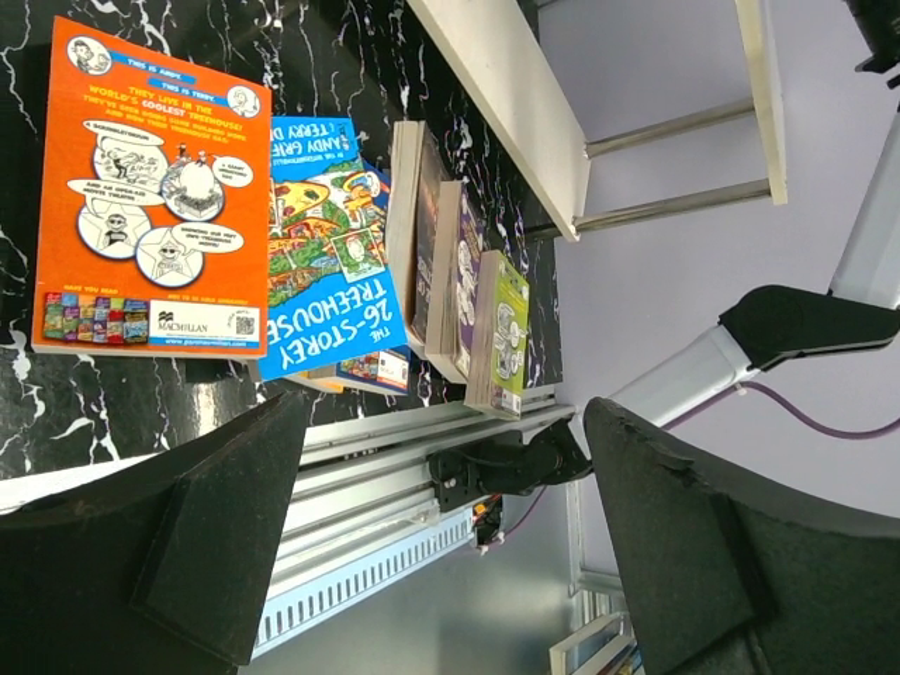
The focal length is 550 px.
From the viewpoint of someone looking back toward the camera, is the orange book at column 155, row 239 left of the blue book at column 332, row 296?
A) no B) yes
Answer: A) no
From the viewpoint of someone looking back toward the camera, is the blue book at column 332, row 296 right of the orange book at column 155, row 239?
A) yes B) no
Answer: B) no
